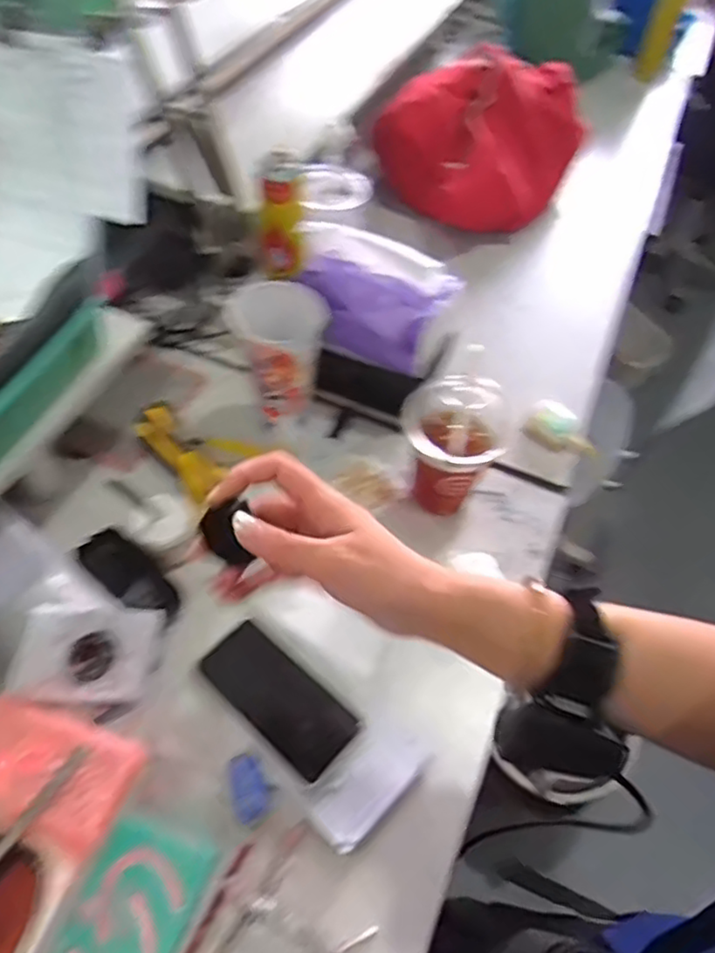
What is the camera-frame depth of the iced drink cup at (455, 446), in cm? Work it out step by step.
Edge pixels: (450, 374), (450, 516)
Actual span across the view ≈ 14.0 cm
Apparent span = 516 − 374 = 142 px
Focal length ≈ 670 px
Depth = focal length × actual span ÷ apparent span = 670 × 14.0 ÷ 142 = 66.1 cm
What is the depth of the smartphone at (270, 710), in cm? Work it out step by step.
Edge pixels: (221, 639), (338, 756)
Actual span across the view ≈ 14.0 cm
Apparent span = √((338 − 221)² + (756 − 639)²) = 165 px
Depth = focal length × actual span ÷ apparent span = 670 × 14.0 ÷ 165 = 56.8 cm
